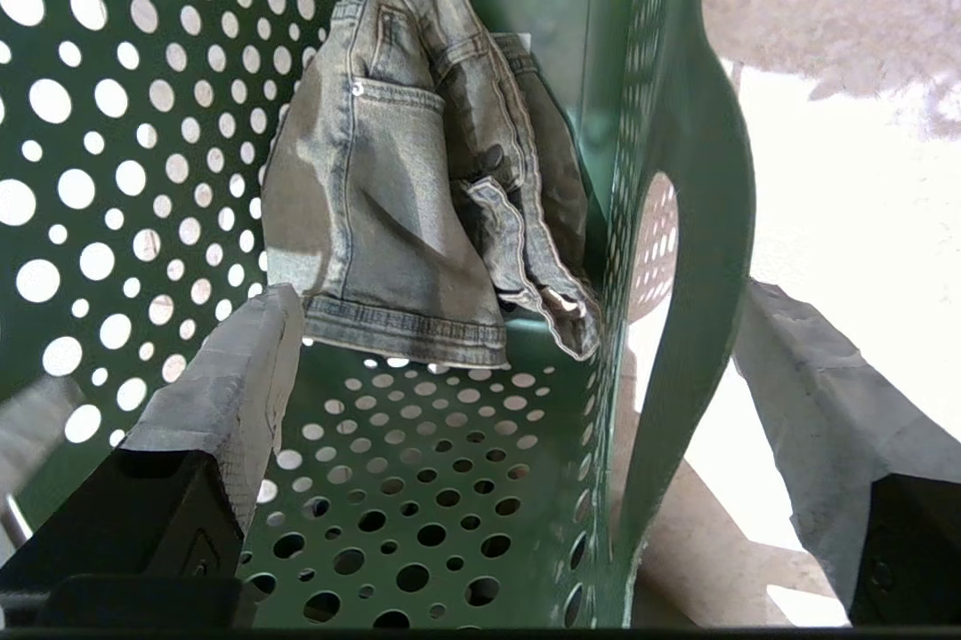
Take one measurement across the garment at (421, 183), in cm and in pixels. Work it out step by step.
Physical size ≈ 18.1 cm
Edges: (264, 183), (540, 183)
Apparent size = 540 − 264 = 276 px
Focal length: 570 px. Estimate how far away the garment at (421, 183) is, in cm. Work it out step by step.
Depth = focal length × physical size ÷ apparent size = 570 × 18.1 ÷ 276 = 37.4 cm
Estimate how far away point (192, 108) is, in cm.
33.3
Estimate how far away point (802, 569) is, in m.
0.51
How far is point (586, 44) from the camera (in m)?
0.39
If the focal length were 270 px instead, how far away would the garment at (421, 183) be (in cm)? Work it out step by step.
Depth = focal length × physical size ÷ apparent size = 270 × 18.1 ÷ 276 = 17.7 cm
